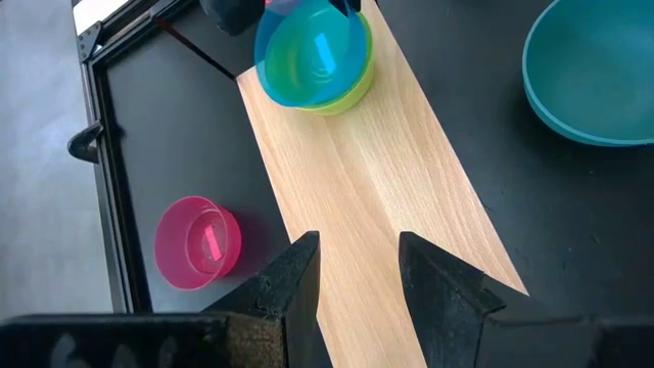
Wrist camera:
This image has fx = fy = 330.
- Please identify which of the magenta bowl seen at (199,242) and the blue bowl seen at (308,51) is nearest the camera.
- The blue bowl.
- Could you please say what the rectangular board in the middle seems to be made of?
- It seems to be made of light-coloured wood, or something with a wood-grain finish.
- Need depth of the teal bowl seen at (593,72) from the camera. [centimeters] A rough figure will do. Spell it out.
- Thirty-two centimetres.
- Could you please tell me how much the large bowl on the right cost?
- I'm sorry, but the photo doesn't show what the bowl cost.
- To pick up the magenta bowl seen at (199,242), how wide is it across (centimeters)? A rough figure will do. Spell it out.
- Twelve centimetres.
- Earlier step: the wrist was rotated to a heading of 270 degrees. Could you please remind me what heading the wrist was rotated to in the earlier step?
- 270 degrees
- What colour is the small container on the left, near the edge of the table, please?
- Bright pink
